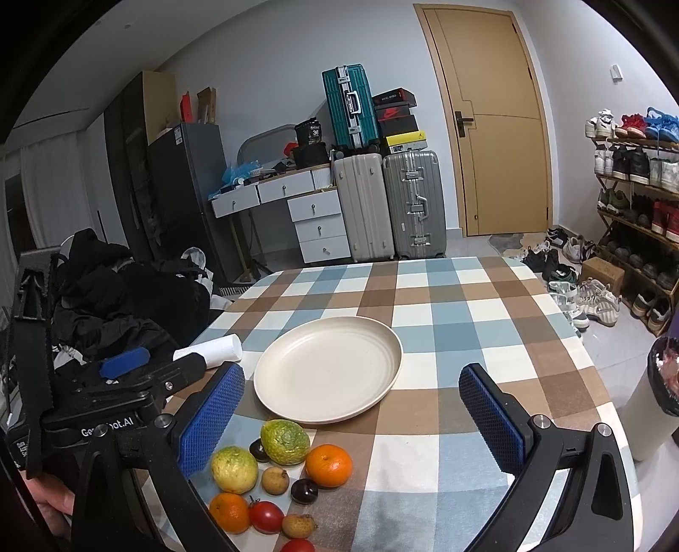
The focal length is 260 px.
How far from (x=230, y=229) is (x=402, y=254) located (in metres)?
1.587

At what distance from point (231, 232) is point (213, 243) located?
294 millimetres

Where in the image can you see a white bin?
(653, 405)

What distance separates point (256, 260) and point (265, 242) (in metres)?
0.212

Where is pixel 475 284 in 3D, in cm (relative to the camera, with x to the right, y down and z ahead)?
(23.3, -1.7, 45.6)

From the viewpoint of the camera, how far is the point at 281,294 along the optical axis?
1.900 ft

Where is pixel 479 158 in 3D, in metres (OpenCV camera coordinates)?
(1.238, -1.311, 2.062)

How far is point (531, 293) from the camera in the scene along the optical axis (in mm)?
382

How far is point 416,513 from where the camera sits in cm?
15.0

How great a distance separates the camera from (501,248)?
77.68 inches

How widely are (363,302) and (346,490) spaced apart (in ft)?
1.107

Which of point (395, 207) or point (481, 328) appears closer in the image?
point (481, 328)

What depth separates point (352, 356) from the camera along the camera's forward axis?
13.55 inches

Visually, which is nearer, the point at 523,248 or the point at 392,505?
the point at 392,505

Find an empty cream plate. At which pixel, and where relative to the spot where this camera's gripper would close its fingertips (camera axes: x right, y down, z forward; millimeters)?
(329, 374), offset (-30, 66, 192)

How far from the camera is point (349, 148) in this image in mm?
1747

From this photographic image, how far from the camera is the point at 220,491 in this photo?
0.595 feet

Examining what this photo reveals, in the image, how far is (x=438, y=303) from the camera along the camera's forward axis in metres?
0.425

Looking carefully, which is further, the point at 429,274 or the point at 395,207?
the point at 395,207

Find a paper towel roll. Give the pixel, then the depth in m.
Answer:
(210, 350), 0.361 m
